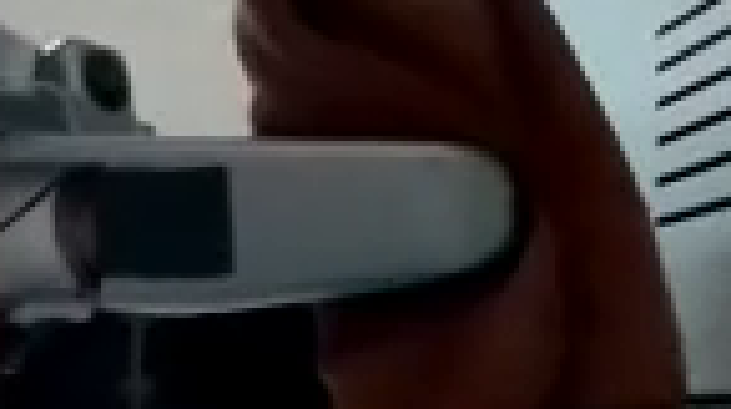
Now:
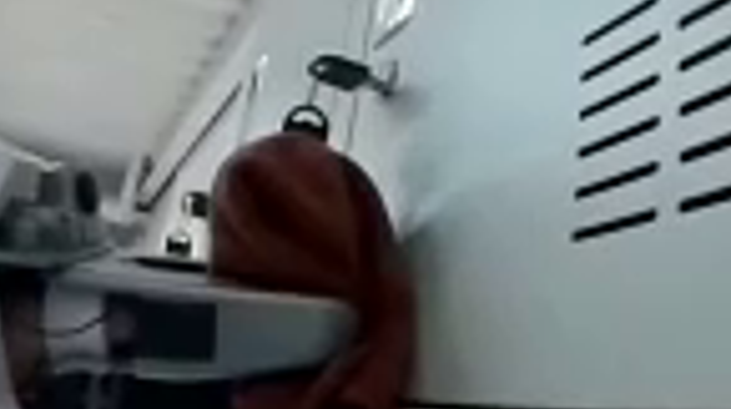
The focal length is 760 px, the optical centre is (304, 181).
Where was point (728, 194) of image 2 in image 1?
out of view
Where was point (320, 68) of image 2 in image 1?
moved
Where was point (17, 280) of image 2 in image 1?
moved
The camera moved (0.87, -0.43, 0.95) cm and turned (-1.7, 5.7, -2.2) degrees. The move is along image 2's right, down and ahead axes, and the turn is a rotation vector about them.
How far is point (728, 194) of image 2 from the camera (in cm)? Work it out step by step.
In image 1: out of view, so can't triangulate
Depth by eye ≈ 14.3 cm
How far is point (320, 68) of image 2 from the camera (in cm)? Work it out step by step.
In image 1: it moved, so can't triangulate
Depth by eye ≈ 33.5 cm
